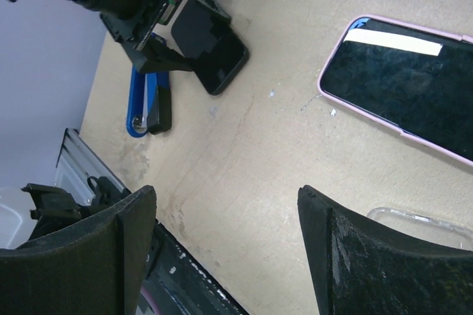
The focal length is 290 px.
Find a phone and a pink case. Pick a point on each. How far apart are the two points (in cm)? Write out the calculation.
Phone: at (415, 75), depth ~ 21.3 cm
Pink case: at (463, 39), depth ~ 19.6 cm
Difference in the image plane ~ 3.1 cm
Depth difference = 21.3 - 19.6 = 1.7 cm
Distance = sqrt(difference in the image plane**2 + depth difference**2) = sqrt(3.1**2 + 1.7**2) = 3.5 cm
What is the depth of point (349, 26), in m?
0.245
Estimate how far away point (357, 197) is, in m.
0.246
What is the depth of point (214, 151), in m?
0.353
